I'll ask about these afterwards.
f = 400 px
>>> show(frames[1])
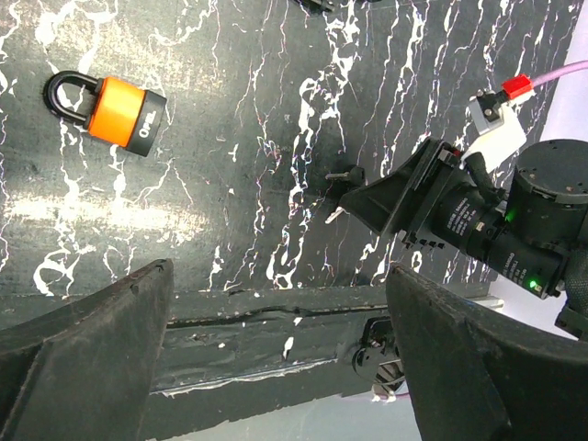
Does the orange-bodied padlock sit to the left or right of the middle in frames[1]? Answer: Left.
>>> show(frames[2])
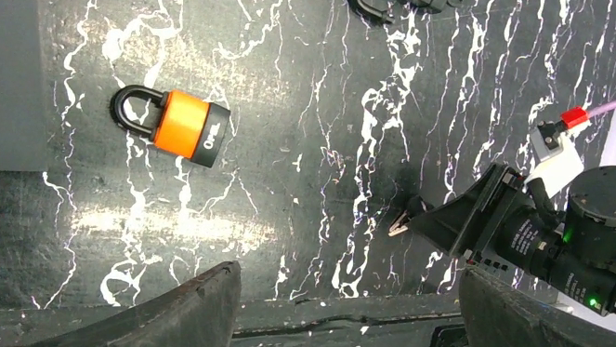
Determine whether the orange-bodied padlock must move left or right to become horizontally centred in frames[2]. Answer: Right.
